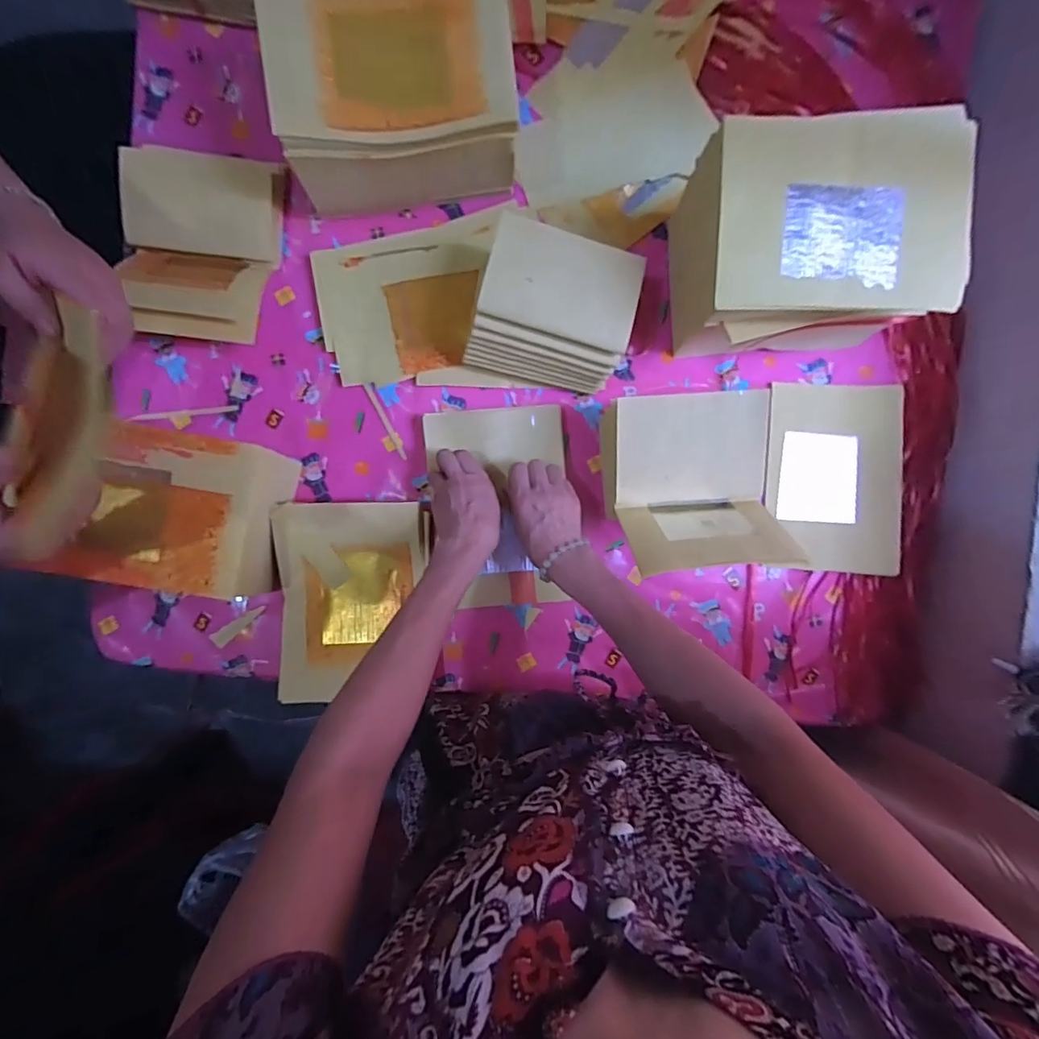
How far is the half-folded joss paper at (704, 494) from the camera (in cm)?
51.5
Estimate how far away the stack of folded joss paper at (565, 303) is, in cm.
56.0
